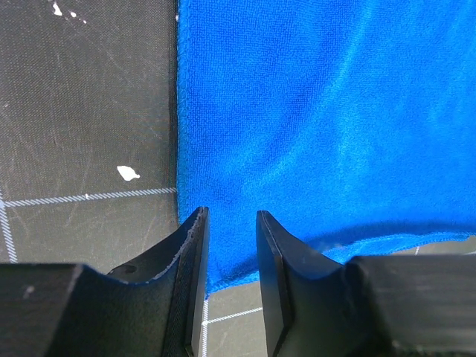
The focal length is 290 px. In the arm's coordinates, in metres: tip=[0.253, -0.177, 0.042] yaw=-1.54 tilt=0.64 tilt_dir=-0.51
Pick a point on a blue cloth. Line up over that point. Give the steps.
Blue cloth: at (328, 111)
Going straight down, the gripper lands at: (213, 194)
Offset right in the image ≈ 0.075 m
Offset up in the image ≈ 0.048 m
Image right, in the arm's axes = (cos(yaw), sin(yaw)) = (cos(-1.54), sin(-1.54)) = (0.031, -1.000)
Image up, in the arm's axes = (-sin(yaw), cos(yaw)) = (1.000, 0.031)
Move = offset right × image right + offset up × image up = 0.075 × (0.031, -1.000) + 0.048 × (1.000, 0.031) = (0.050, -0.074) m
Goal = tip + move = (0.253, -0.177) + (0.050, -0.074) = (0.303, -0.251) m
Distance to move = √(0.050² + (-0.074)²) = 0.089 m
Lined up before moving (within 0.02 m)? 0.089 ≥ 0.02, so no
